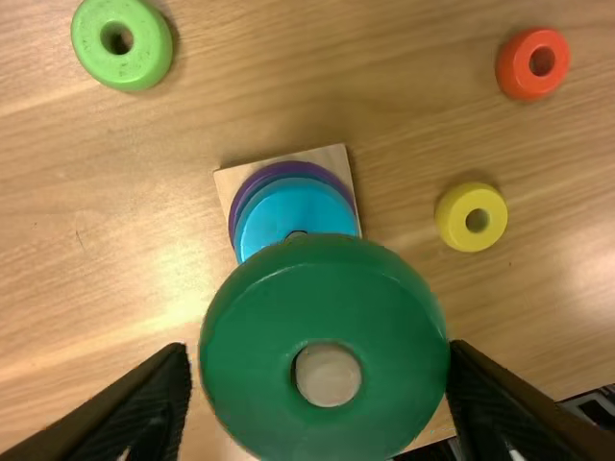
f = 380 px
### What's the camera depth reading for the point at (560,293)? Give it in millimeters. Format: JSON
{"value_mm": 297}

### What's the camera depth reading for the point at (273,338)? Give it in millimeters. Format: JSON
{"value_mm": 77}

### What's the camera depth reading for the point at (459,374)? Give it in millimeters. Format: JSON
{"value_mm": 73}

